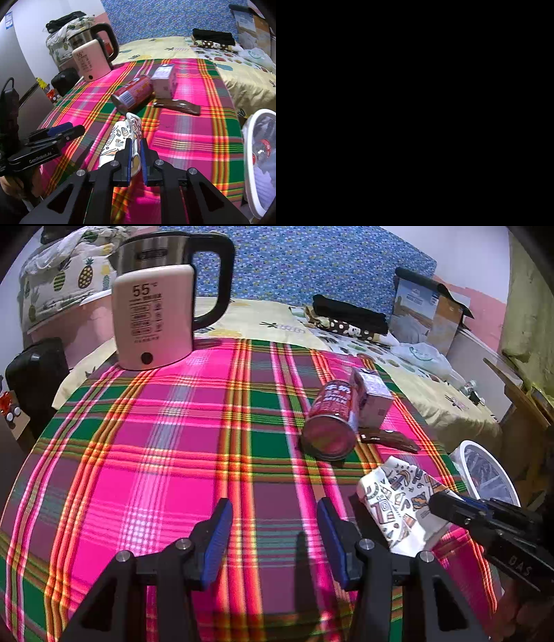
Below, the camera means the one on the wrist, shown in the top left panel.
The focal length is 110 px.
What is the distance between the camera and the pale purple drink carton near (163, 80)?
[A] 0.392 meters
[B] 0.275 meters
[C] 0.192 meters
[D] 0.135 meters

[C] 0.192 meters

How far away does the squashed paper cup near (132, 128) sit from the point where this was shot?
[A] 0.070 meters
[B] 0.137 meters
[C] 0.018 meters
[D] 0.035 meters

[B] 0.137 meters

Estimate the distance from the camera to the red milk can near (132, 94).
[A] 0.197 meters
[B] 0.096 meters

[A] 0.197 meters

Taking depth into account, what's the distance between the red milk can near (132, 94) and the brown wrapper near (177, 106)?
[A] 0.086 meters
[B] 0.060 meters

[A] 0.086 meters

What depth does the camera see the spot at (176, 163) at?
[A] 0.250 meters
[B] 0.130 meters

[B] 0.130 meters

Please report the distance between the lens and the spot at (94, 186).
[A] 0.095 meters
[B] 0.027 meters
[C] 0.015 meters
[D] 0.051 meters

[D] 0.051 meters

The brown wrapper near (177, 106) further away than the spot at (73, 30)?
[A] No
[B] Yes

[A] No

